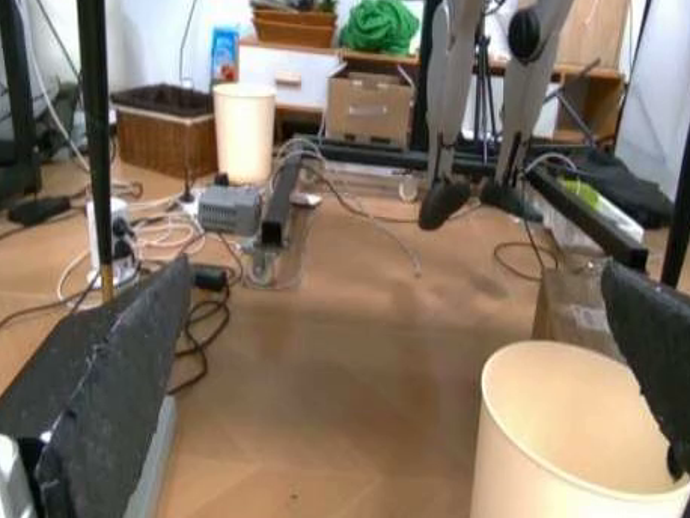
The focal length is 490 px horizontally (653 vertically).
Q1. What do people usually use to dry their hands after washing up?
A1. A towel

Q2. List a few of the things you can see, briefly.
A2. Bins, cables, cardboard box, brown basket, black frame, robotic legs

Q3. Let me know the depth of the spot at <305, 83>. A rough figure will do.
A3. 2.3 meters

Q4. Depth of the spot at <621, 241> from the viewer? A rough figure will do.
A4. 1.3 meters

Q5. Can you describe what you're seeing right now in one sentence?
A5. I see a cluttered indoor floor with cables, bins, boxes and a black metal frame, with a pair of robotic-looking legs hanging above it and dark gripper fingers at the edges of the view.

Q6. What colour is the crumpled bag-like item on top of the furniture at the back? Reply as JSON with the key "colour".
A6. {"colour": "green"}

